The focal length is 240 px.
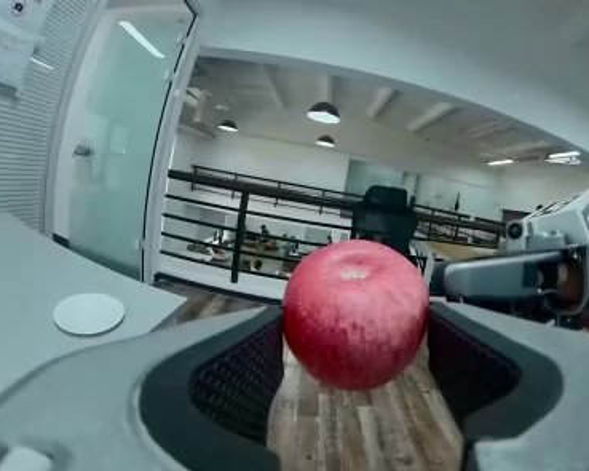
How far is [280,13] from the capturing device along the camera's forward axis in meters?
1.728

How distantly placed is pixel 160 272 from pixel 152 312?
75.53 inches

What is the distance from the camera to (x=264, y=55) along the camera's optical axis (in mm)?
1865

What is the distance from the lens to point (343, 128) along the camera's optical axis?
6.158 metres

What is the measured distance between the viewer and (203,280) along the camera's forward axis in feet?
7.478

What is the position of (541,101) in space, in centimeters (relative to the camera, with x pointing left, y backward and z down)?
(-276.1, -152.3, -146.5)

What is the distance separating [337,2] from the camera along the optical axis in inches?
64.17

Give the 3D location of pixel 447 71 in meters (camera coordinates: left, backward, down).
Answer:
(-1.408, -1.645, -1.576)

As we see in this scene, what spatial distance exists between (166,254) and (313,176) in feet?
17.119

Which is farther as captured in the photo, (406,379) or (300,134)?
(300,134)

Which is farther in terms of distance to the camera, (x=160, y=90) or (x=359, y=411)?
(x=160, y=90)

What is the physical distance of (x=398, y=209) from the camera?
163.8 centimetres

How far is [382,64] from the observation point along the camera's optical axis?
5.655 feet

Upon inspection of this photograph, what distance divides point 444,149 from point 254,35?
247.64 inches

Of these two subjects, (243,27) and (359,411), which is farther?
(243,27)

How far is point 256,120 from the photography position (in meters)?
6.514

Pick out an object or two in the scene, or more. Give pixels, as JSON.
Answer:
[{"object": "small white plate", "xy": [88, 313]}, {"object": "red apple", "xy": [356, 313]}]

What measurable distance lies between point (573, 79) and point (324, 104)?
12.186ft
